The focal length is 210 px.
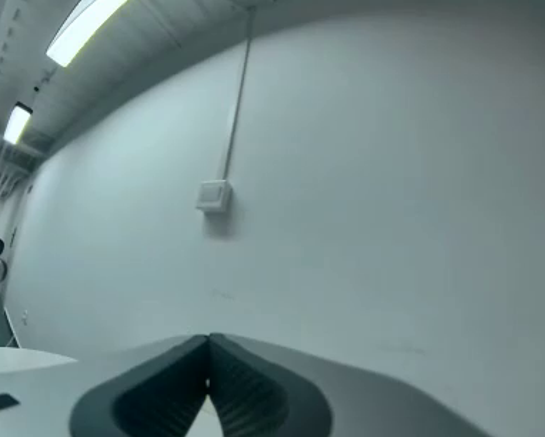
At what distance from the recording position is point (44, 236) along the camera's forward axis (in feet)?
3.655

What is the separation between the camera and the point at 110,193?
0.879 meters

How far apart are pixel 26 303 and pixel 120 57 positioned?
89.07 inches

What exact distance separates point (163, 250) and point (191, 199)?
200 mm

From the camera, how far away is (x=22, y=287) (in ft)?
3.545

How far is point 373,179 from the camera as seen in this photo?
20.14 inches

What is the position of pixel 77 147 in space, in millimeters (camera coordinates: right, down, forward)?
(-1708, -683, 1371)

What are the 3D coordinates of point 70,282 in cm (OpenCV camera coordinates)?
(-105.2, 34.7, 78.5)

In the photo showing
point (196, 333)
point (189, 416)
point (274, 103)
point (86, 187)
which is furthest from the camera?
point (86, 187)

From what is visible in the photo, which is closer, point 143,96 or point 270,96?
point 270,96

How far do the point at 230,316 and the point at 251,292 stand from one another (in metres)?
0.084

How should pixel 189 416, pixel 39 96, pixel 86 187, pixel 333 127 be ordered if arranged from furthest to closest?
pixel 39 96, pixel 86 187, pixel 333 127, pixel 189 416

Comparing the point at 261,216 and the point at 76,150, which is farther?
the point at 76,150

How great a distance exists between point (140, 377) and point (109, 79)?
2.295m

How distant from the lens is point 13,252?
1533 millimetres

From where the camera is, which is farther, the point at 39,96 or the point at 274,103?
the point at 39,96

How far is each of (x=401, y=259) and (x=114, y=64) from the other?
2.180 meters

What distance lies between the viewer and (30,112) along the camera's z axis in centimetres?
113.5

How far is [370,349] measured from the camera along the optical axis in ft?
1.300

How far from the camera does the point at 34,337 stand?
2.561 feet

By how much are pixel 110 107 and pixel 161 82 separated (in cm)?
68.4

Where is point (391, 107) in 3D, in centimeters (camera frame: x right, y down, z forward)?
(33.8, -29.6, 55.1)

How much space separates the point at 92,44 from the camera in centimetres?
100.3
